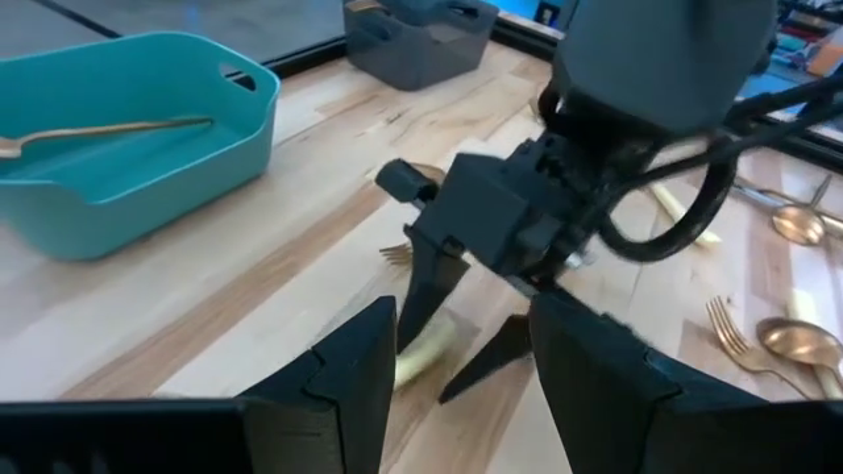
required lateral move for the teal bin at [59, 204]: Left.
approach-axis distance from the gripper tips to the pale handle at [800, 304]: 0.244 meters.
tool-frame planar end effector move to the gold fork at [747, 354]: 0.239 meters right, 0.139 meters down.
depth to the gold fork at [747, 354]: 0.328 meters.
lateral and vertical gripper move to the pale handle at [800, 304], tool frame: 0.327 meters right, 0.129 meters down.
